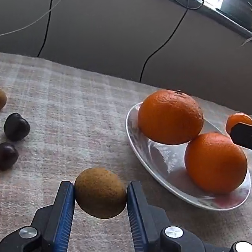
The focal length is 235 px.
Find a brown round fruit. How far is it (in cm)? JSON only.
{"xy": [101, 193], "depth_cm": 10.8}
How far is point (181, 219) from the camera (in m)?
0.21
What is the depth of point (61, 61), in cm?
49.7
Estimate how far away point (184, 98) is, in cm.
24.2
